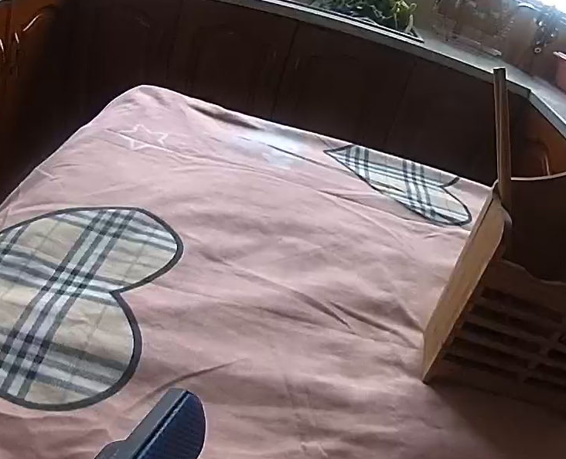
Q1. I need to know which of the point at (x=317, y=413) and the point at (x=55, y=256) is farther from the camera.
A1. point at (x=55, y=256)

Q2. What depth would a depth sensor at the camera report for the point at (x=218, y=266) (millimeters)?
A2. 380

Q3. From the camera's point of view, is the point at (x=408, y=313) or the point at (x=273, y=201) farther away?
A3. point at (x=273, y=201)

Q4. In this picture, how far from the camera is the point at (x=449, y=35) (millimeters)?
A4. 1579

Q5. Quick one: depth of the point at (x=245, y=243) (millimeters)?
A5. 414

